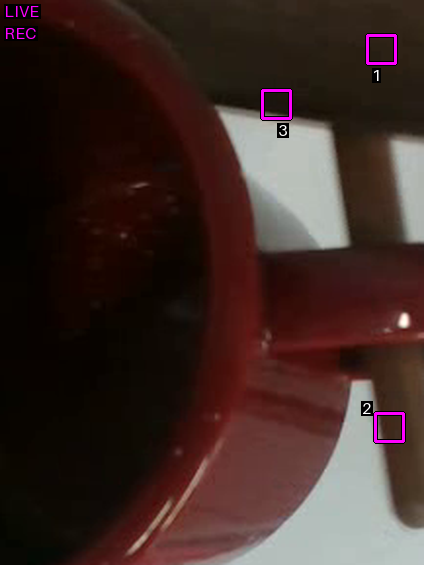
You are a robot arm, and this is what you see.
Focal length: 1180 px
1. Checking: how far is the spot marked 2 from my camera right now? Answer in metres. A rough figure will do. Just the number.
0.17
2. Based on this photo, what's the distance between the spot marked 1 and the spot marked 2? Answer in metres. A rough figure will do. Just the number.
0.06
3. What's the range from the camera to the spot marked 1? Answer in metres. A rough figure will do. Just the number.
0.18
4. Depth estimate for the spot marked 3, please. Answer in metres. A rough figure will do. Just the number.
0.20
